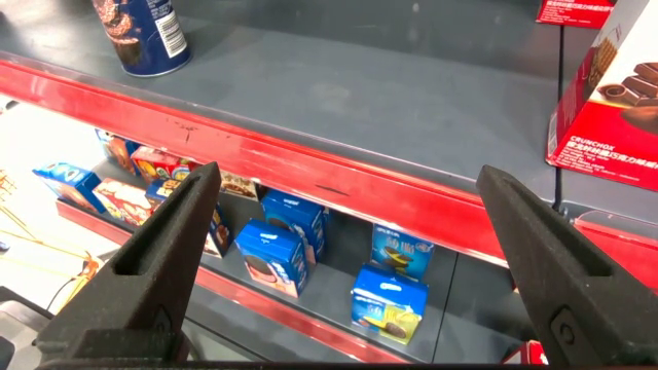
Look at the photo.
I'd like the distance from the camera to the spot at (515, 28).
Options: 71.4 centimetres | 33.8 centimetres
33.8 centimetres
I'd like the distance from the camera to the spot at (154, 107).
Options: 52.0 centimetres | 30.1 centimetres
30.1 centimetres
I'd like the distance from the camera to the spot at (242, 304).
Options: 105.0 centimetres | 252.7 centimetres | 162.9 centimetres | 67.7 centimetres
67.7 centimetres
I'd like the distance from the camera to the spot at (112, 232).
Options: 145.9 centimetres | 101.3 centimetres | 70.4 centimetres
70.4 centimetres
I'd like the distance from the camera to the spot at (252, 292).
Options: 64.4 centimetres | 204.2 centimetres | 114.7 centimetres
64.4 centimetres
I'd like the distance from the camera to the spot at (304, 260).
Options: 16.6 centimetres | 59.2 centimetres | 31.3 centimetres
59.2 centimetres
